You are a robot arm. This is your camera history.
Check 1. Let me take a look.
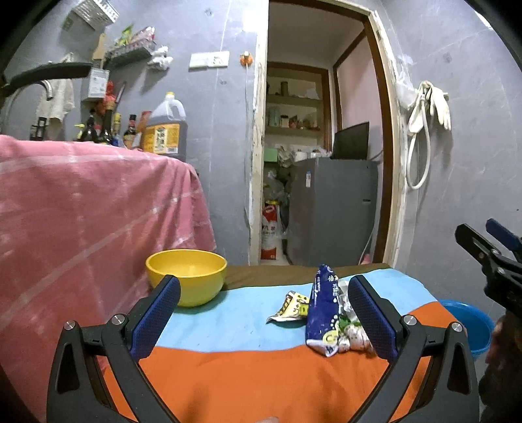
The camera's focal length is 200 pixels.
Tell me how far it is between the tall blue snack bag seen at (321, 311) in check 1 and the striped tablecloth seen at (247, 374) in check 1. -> 5.2 in.
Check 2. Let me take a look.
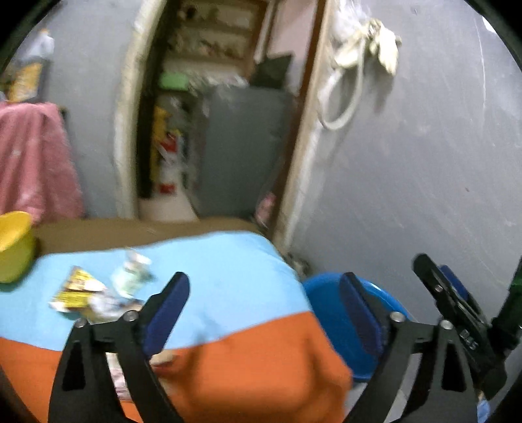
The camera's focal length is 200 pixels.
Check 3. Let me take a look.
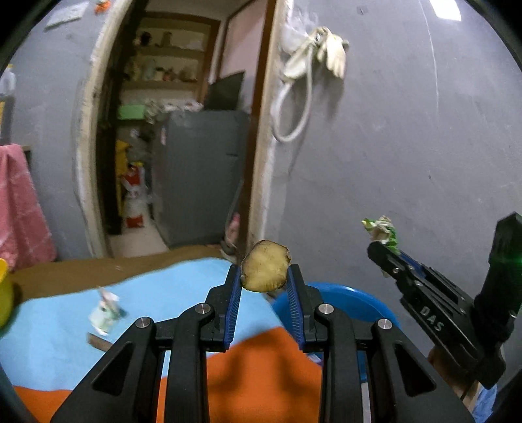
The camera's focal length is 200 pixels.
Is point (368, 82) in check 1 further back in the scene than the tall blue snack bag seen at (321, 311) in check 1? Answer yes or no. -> Yes.
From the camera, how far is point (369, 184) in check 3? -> 23.5 in.
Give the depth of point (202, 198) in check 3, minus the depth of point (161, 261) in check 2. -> 35.2 in.
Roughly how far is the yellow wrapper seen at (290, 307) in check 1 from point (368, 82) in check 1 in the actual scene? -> 66.2 in.
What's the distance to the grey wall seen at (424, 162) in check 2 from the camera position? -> 17.8 in.
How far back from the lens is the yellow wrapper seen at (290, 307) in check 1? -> 11.1 in.
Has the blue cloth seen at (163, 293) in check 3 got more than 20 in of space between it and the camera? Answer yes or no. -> No.
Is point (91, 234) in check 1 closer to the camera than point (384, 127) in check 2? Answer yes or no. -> Yes.
